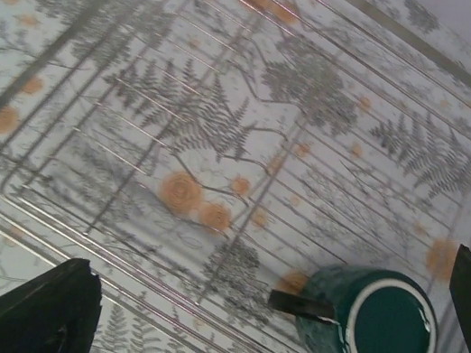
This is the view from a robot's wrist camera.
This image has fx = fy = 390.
[request] Still short of the dark green mug after the jaws advance 6 inches straight ahead? Write 1 for yes and 0 for no.
[reply] 0
[request] Determine the lateral and vertical displacement of the end effector required to align it with the dark green mug in the gripper's own frame. Use inches. Round it. Just the number. Count right and down as positive.
[reply] 2, 6
